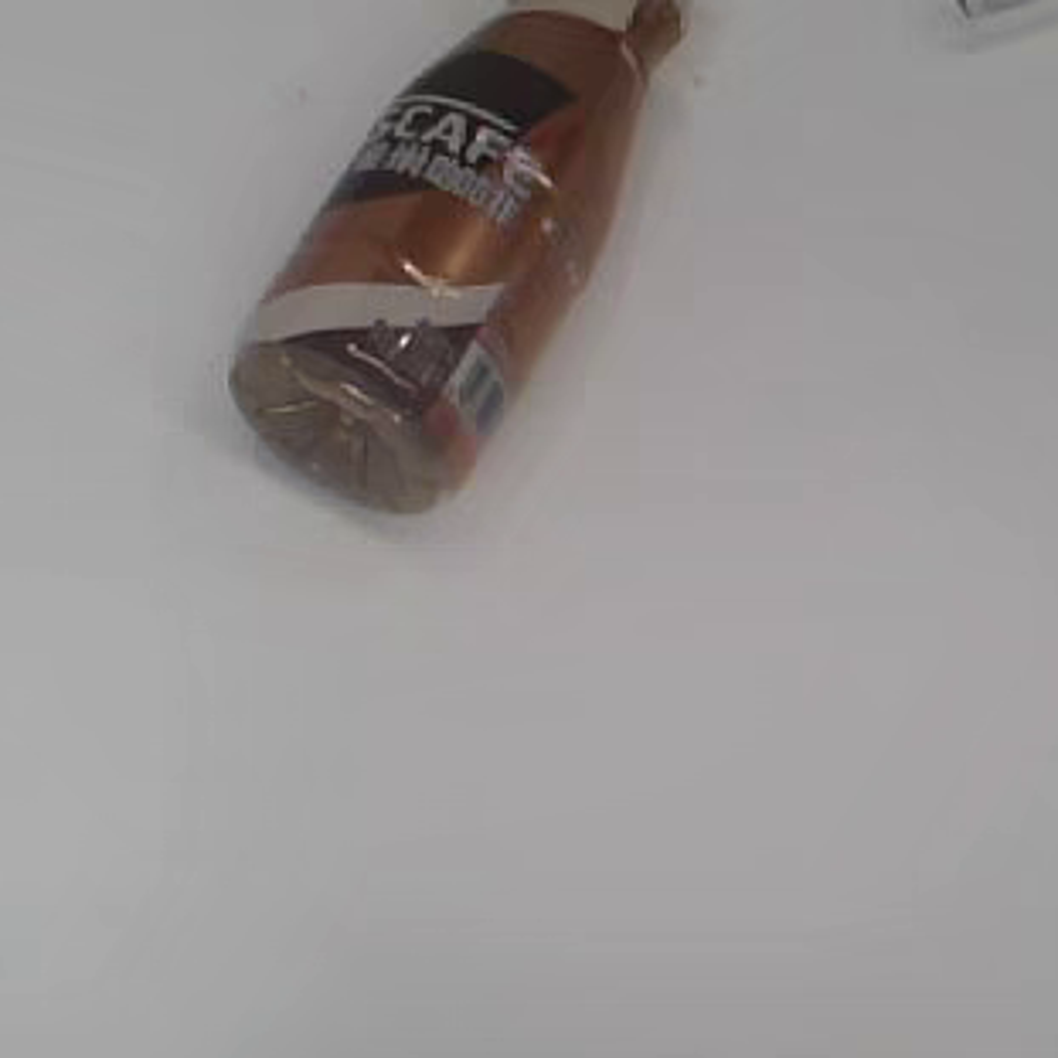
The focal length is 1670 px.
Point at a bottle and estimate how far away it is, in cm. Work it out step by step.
Location: (440, 270)
Edge pixels: (358, 156), (576, 290)
Apparent span = √((576 - 358)² + (290 - 156)²) = 256 px
Physical span ≈ 5.5 cm
Depth = focal length · physical span / apparent span = 1670 · 5.5 / 256 = 35.9 cm
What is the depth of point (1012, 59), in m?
0.43
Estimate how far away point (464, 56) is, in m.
0.36
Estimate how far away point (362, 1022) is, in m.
0.36
